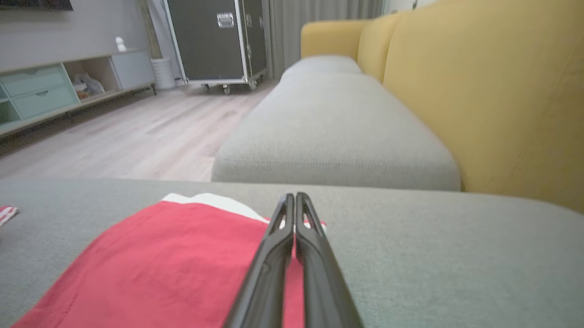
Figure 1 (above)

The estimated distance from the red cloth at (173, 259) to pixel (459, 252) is 25.2 cm.
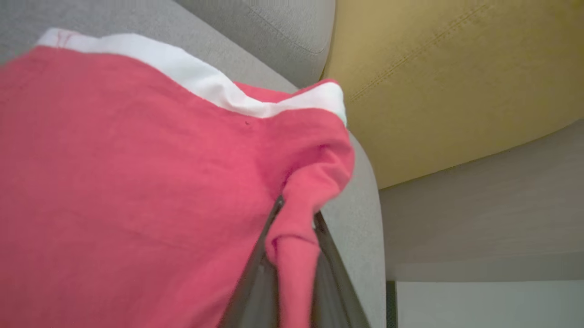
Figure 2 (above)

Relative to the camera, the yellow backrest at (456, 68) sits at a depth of 28.7 cm.
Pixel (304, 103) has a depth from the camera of 10.8 cm.
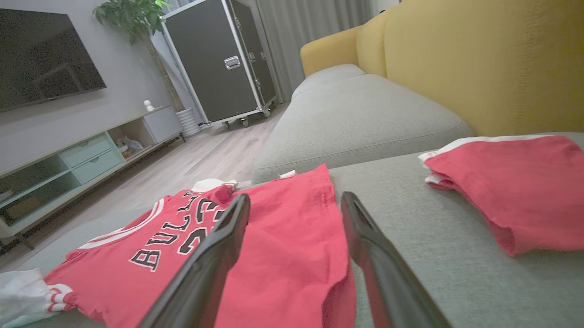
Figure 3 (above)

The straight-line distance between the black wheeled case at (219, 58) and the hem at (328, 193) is 258.0 cm.
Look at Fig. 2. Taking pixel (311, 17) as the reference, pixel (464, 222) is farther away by 6.1 cm.
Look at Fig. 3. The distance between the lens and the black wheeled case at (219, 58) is 234.9 cm.
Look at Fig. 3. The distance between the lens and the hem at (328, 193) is 28.4 cm.
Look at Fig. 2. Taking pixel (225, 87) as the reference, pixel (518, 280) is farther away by 37.0 cm.
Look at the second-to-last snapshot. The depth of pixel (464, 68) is 28.3 cm.
